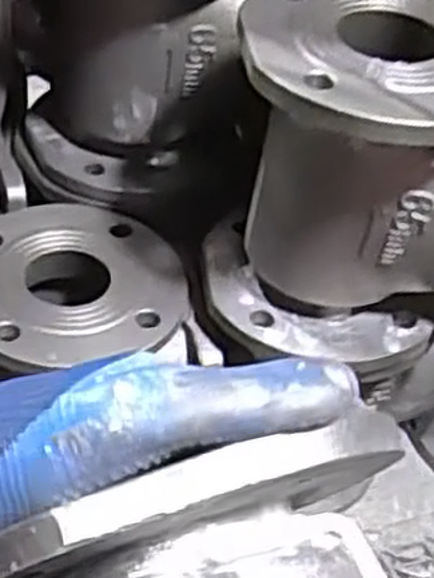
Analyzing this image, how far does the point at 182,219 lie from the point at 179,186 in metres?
0.033

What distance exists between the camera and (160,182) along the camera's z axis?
77.1cm

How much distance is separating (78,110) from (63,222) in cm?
8.7

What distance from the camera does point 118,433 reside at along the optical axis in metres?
0.261

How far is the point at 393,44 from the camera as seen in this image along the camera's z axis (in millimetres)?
587

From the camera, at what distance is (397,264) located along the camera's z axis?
24.81 inches

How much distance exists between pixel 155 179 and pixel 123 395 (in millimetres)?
521

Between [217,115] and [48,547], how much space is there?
20.96 inches

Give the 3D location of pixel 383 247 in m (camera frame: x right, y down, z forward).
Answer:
(0.104, -0.024, 0.618)

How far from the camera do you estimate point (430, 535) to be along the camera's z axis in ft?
1.831

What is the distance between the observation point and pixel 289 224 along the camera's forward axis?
2.106 ft

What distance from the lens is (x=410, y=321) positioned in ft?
2.252

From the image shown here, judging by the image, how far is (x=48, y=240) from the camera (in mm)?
725

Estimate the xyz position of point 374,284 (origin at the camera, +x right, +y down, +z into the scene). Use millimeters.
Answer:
(104, 0, 648)

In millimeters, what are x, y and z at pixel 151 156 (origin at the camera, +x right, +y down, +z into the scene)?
(-55, -105, 781)

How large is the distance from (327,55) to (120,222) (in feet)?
0.802

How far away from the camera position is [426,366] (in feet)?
2.445
